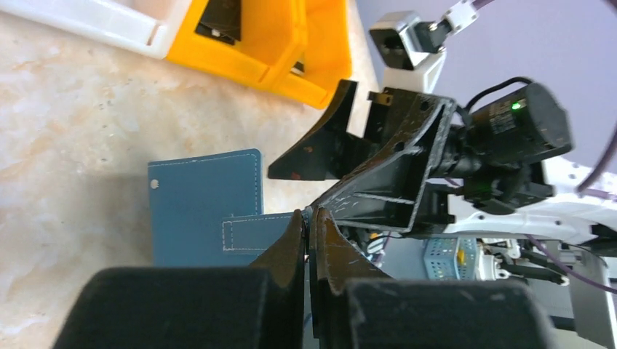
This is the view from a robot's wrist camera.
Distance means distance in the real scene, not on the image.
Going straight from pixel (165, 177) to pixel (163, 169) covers 5mm.
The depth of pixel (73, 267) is 215mm.
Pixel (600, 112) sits 592mm from the camera.
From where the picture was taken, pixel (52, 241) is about 207mm away.
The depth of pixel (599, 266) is 848mm.
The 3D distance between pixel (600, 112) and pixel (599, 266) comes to 507mm.
